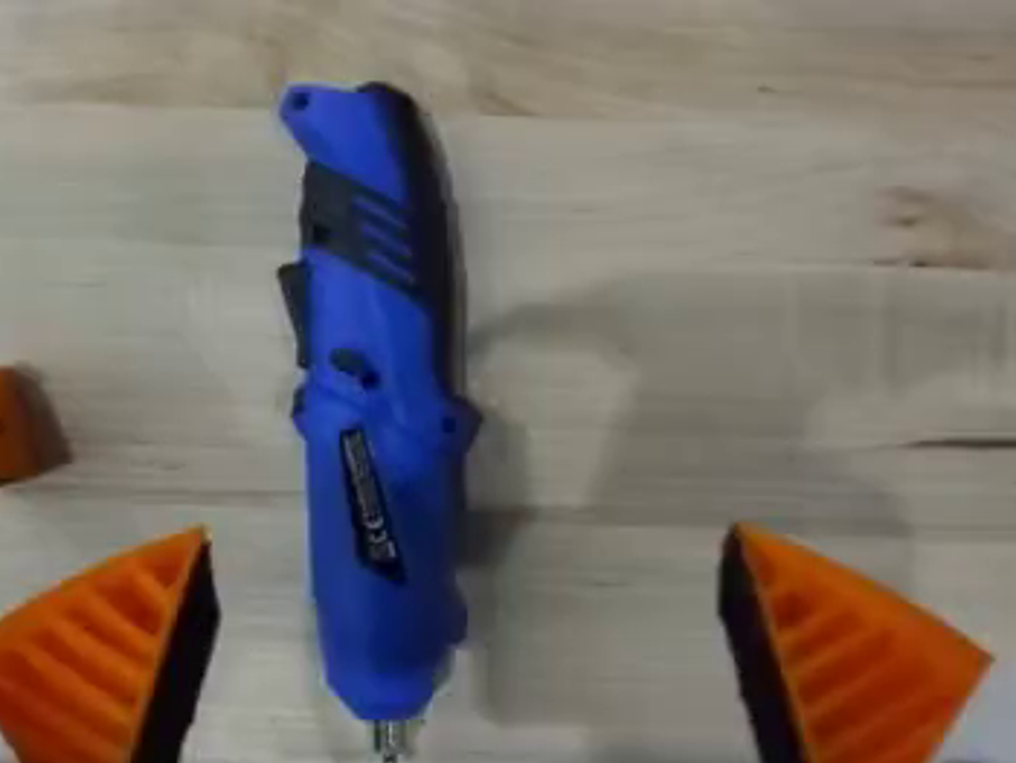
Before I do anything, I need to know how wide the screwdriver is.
About 6.0 cm
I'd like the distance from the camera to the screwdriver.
About 32.9 cm
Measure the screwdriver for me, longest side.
About 20.2 cm
